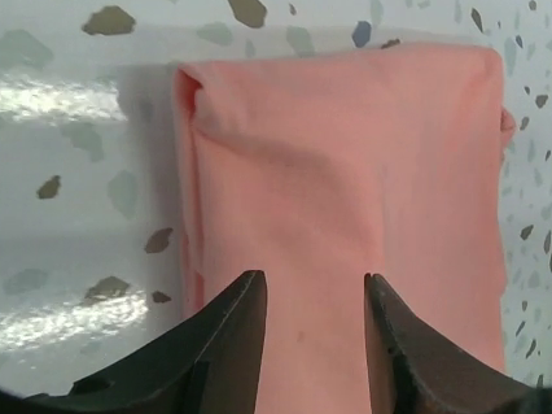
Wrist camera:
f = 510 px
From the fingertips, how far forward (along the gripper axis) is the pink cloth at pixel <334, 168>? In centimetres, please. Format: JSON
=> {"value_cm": 6.5}
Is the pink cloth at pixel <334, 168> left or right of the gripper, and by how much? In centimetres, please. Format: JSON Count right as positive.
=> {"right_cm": 0.6}
